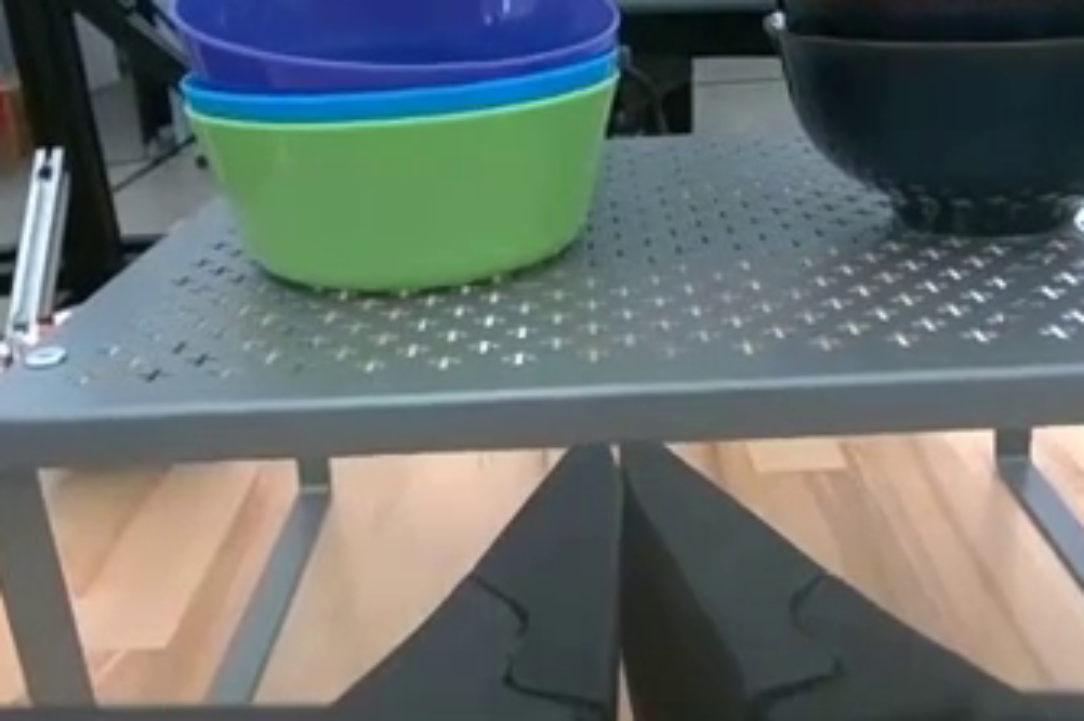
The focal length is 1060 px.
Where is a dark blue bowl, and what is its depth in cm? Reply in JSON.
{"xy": [358, 21], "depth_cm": 31.8}
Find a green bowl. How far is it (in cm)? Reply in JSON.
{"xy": [439, 199], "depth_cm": 24.9}
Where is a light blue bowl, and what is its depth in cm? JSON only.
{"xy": [468, 99], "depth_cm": 23.9}
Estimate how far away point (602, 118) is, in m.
0.276
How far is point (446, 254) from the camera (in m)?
0.258
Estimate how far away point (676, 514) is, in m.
0.086
